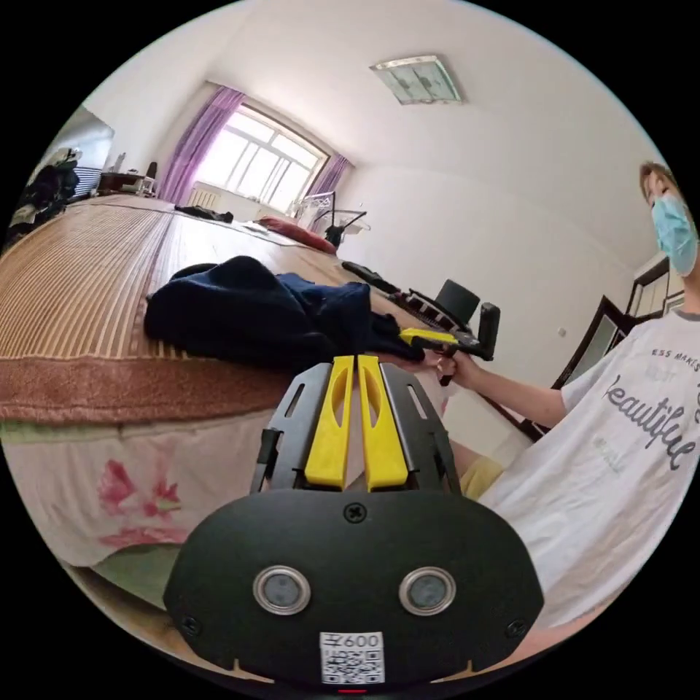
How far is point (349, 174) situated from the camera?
465.7cm

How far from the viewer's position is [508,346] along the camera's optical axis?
114.11 inches

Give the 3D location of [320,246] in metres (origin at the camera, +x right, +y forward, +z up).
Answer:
(-0.387, 2.207, 1.296)

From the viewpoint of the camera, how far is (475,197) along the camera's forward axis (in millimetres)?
2857

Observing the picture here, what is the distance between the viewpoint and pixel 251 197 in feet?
12.780

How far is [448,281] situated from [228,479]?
12.206 ft

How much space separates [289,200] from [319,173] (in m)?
1.128

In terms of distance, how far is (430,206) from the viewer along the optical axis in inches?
135.50

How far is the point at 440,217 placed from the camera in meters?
3.350

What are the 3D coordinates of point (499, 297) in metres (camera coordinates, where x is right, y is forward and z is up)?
(2.492, 2.906, 1.010)

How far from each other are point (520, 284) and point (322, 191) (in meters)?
5.394

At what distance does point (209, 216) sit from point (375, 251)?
383.6 centimetres

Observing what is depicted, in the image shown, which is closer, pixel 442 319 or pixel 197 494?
pixel 197 494

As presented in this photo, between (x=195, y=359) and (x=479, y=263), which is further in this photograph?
(x=479, y=263)

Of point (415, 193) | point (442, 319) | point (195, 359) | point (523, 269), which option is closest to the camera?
point (195, 359)

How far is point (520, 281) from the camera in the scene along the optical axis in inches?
103.93

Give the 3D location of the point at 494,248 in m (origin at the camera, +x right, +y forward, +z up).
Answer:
(2.474, 2.834, 1.902)

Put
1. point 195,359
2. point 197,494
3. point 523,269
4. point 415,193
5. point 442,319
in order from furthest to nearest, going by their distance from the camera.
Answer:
point 415,193 → point 523,269 → point 442,319 → point 195,359 → point 197,494

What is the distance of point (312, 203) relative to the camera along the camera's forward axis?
3917mm

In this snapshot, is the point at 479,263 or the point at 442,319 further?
the point at 479,263

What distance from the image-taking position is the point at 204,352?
20.8cm

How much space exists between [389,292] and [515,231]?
325.6 cm

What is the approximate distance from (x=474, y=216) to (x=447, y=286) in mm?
1605
